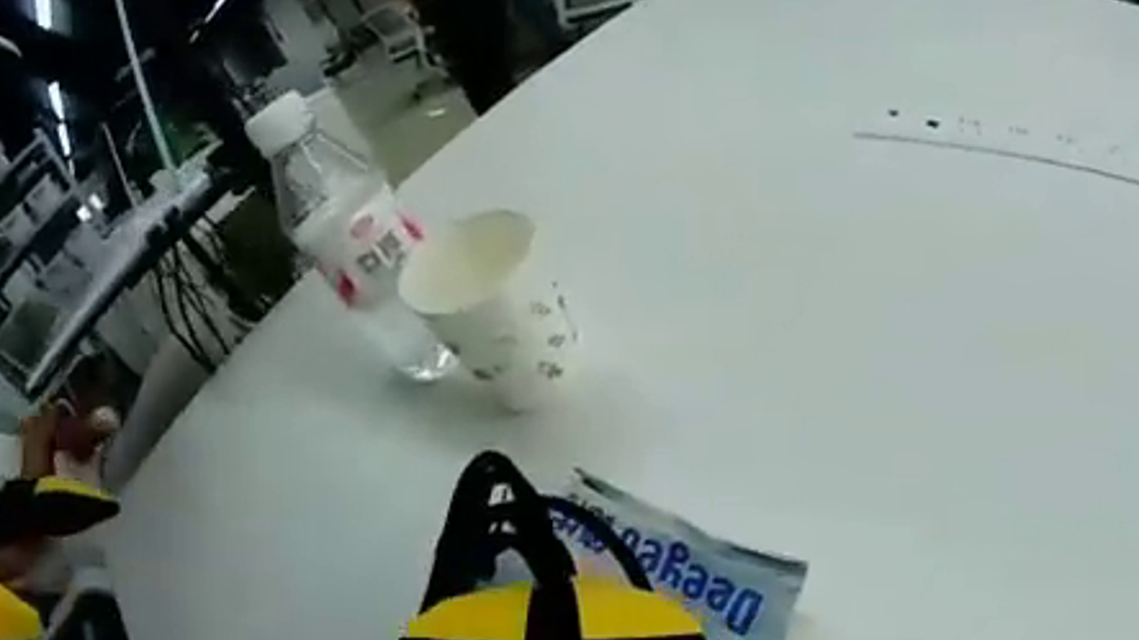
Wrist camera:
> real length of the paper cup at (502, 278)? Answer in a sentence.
Tip to tip, the paper cup at (502, 278) measures about 0.094m.
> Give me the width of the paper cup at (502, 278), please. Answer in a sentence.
Edge to edge, the paper cup at (502, 278) spans 0.050m.
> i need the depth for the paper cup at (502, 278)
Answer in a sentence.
The camera sees the paper cup at (502, 278) at a depth of 0.209m.
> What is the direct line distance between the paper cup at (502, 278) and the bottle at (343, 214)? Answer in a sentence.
The straight-line distance between the paper cup at (502, 278) and the bottle at (343, 214) is 0.093m.
